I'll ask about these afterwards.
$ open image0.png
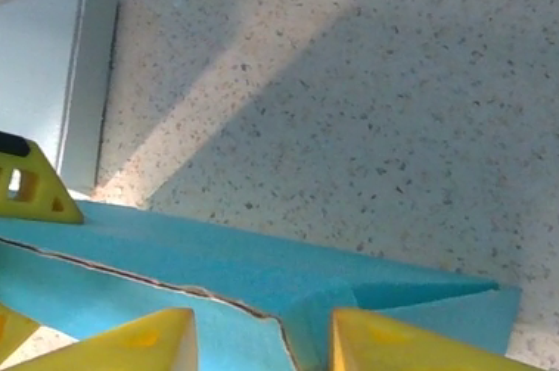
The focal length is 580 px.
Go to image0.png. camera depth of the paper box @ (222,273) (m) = 0.120
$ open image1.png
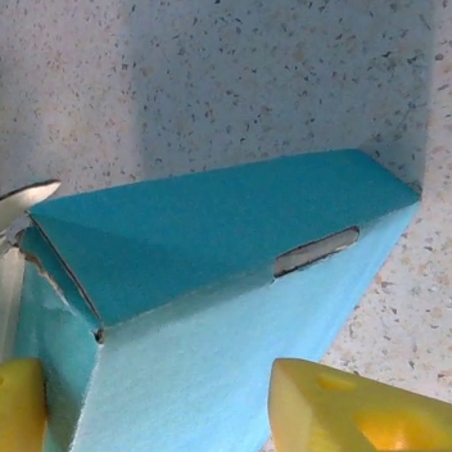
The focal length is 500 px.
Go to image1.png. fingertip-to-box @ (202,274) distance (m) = 0.024
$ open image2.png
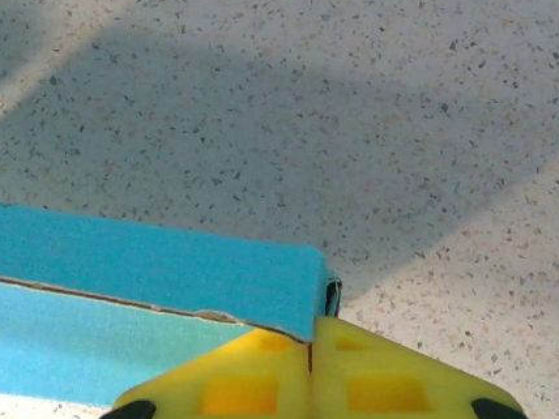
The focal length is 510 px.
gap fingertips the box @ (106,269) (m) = 0.040
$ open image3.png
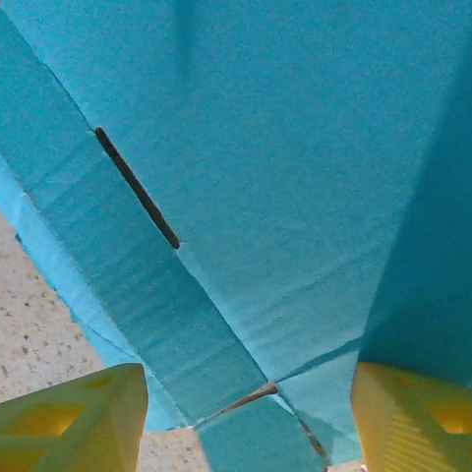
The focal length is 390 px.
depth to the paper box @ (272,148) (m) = 0.091
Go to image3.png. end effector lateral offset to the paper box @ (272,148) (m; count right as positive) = +0.005
